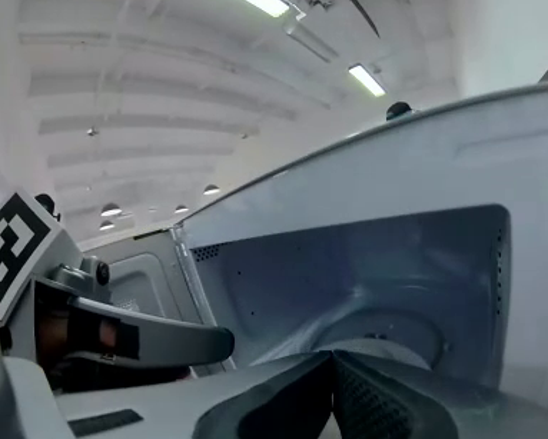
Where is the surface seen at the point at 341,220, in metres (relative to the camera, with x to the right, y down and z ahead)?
(0.029, 0.000, 0.090)

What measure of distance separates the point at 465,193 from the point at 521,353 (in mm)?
65

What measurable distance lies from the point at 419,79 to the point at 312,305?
184.55 inches

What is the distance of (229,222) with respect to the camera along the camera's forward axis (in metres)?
0.165

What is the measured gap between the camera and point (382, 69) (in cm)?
283.1

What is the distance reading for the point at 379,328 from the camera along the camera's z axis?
248 millimetres

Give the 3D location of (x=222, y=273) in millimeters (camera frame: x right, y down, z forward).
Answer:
(-68, 68, 278)

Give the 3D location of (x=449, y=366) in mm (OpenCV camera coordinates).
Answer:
(169, 149, 138)

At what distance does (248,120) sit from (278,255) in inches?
197.13

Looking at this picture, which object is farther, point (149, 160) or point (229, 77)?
point (149, 160)

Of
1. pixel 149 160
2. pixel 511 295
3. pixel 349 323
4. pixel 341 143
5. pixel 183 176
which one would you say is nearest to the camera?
pixel 511 295

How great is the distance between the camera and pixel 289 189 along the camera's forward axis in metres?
0.110

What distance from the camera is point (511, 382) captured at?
0.036m

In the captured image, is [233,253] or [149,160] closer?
[233,253]

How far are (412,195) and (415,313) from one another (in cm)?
27.5

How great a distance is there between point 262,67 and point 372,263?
381.0cm

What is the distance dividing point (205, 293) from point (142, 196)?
5869 mm

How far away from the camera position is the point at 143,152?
4553mm

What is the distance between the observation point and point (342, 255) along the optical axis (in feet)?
1.333

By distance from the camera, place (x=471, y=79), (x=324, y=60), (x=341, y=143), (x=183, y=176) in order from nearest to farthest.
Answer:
(x=341, y=143) < (x=471, y=79) < (x=324, y=60) < (x=183, y=176)

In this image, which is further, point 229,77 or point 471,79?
point 229,77

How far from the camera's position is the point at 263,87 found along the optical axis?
3.777 metres

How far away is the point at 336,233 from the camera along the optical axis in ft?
1.321
